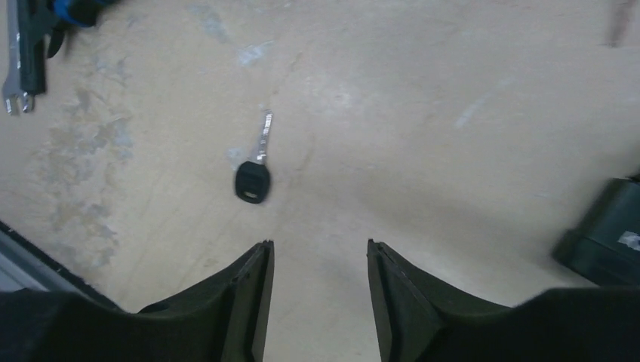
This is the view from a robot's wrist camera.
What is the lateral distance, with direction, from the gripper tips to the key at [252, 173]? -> Estimate: 5 cm to the left.
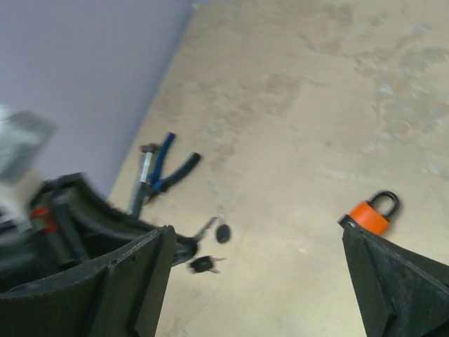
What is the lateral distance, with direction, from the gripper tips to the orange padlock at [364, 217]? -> Estimate: 12 cm to the right.
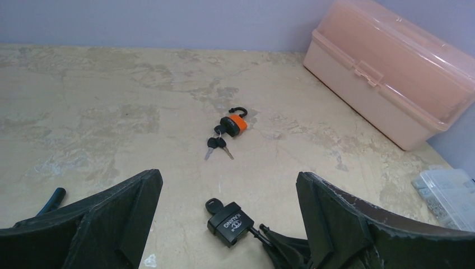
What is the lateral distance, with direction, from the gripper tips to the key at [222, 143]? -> Estimate: 3 cm to the left.
